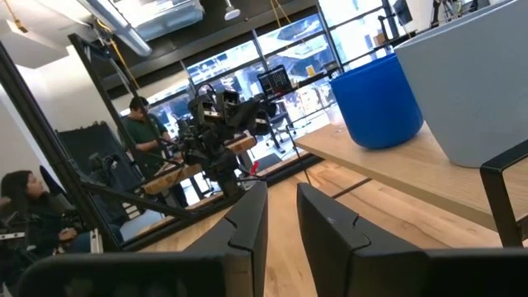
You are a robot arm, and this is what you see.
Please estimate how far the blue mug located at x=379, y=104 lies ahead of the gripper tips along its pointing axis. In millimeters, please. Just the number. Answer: 177
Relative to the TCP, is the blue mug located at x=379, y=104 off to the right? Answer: Yes.
